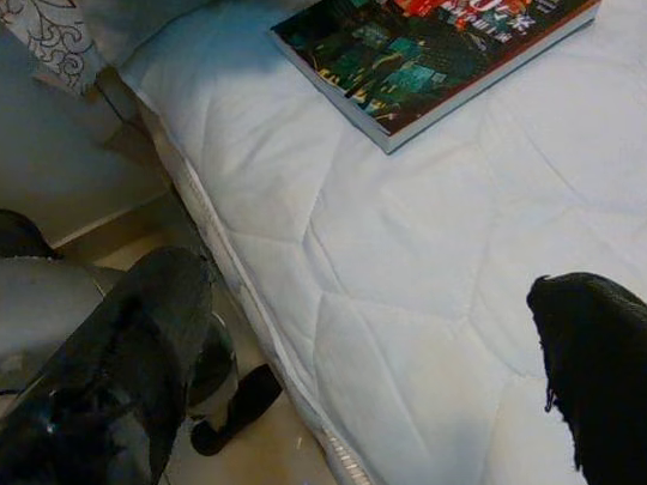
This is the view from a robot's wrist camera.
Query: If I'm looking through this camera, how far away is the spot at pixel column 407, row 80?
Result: Around 33.5 centimeters.
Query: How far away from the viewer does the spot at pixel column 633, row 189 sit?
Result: Around 29.0 centimeters.
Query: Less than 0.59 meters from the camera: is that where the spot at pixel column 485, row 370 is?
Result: Yes.
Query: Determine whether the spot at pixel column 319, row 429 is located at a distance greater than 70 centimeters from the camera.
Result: No.
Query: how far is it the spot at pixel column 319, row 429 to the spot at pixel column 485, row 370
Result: Around 12.5 centimeters.
